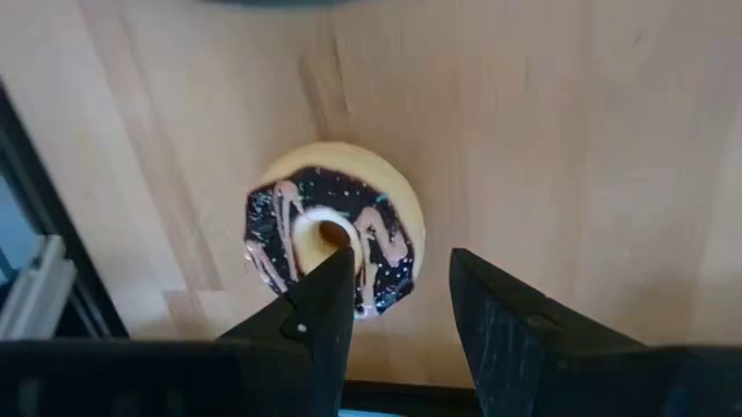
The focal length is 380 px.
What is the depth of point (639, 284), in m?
0.165
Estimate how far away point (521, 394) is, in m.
0.068
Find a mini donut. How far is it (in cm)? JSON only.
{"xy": [333, 200], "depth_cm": 14.2}
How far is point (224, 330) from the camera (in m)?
0.238
